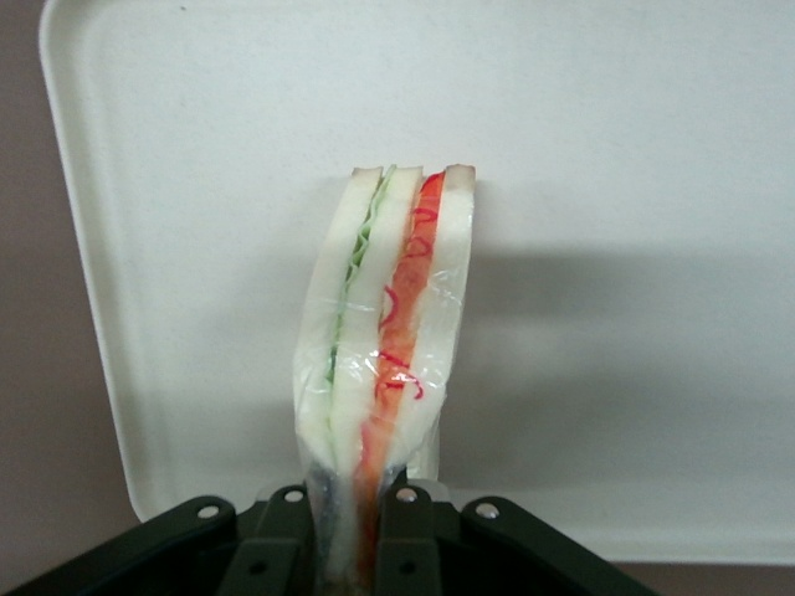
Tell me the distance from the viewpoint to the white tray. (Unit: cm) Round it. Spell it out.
twenty-two centimetres
